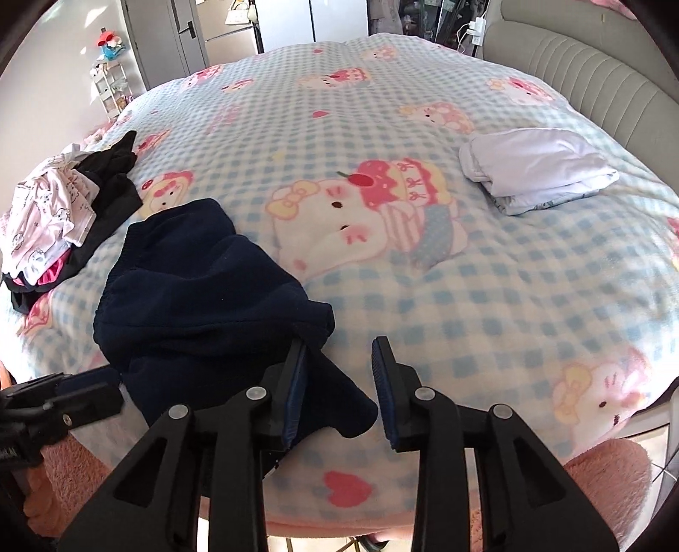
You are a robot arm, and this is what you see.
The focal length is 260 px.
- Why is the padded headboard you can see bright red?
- It isn't red; it's greyish beige.
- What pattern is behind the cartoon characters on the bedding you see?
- It has a pale blue and white checked pattern.
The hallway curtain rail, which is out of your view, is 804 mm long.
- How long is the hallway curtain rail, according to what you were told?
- The hallway curtain rail is 804 mm long.
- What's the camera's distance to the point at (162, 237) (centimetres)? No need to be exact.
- Approx. 24 centimetres
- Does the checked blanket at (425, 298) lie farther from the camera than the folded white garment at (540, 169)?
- No
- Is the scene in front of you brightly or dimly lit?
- The scene is brightly lit.
